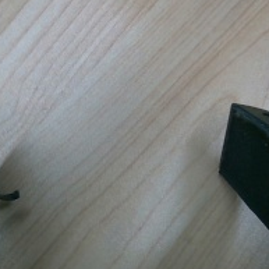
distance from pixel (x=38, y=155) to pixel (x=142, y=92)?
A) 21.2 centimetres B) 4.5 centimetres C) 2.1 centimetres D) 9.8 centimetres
B
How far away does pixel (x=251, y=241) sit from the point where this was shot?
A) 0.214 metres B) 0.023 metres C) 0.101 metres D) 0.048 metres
C
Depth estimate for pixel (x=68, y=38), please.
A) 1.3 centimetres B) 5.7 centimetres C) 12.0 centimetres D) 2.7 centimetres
C
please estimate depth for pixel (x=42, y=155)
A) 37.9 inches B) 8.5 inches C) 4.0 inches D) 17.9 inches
C
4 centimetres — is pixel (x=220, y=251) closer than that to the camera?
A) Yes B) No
B
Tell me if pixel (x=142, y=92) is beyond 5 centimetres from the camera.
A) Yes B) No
A
